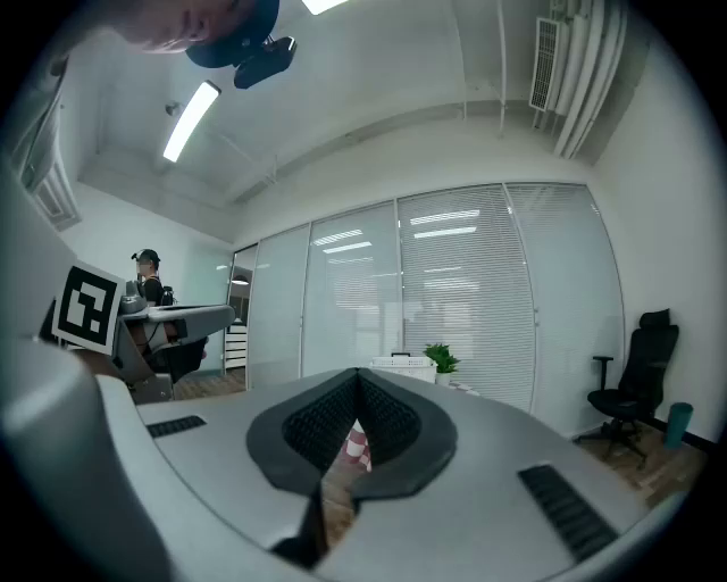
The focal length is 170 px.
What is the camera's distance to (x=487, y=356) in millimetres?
1110

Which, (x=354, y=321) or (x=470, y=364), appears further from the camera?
(x=354, y=321)

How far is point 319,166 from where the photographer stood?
2277mm

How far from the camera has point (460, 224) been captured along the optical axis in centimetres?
137.1

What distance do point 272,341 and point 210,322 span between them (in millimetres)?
2179

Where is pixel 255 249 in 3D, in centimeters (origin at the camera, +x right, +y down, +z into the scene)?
(-186.7, -66.7, 260.8)

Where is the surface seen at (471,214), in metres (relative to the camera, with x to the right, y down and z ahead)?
(0.975, -0.674, 1.341)

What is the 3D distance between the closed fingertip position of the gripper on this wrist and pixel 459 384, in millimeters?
1322

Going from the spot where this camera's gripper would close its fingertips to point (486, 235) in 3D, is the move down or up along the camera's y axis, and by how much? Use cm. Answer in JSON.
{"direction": "up", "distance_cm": 50.6}

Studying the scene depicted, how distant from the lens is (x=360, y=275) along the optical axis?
1672mm

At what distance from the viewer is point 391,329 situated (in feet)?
4.788

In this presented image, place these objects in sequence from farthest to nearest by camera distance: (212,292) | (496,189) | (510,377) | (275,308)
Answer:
(212,292)
(275,308)
(496,189)
(510,377)

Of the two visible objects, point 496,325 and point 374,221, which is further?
point 374,221

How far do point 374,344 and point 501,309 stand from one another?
3.606ft

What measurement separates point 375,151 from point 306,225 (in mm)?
1348

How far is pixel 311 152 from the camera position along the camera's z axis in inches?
88.40

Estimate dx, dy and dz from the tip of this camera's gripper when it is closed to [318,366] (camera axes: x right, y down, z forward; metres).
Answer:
(-0.469, 0.758, 1.558)

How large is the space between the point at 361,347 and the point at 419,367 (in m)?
0.797

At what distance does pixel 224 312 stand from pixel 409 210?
1742 mm

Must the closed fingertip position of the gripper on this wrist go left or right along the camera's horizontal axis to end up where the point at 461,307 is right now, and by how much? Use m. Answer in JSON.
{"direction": "right", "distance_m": 0.784}

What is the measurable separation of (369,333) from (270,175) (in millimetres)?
2924

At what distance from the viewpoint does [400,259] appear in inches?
60.41

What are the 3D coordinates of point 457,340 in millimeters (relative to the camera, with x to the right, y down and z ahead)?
(732, 410, 1232)

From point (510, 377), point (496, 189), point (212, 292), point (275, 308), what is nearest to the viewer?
point (510, 377)

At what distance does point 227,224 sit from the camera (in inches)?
113.23

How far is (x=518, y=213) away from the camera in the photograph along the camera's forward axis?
1.157 metres

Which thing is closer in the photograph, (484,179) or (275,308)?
(484,179)
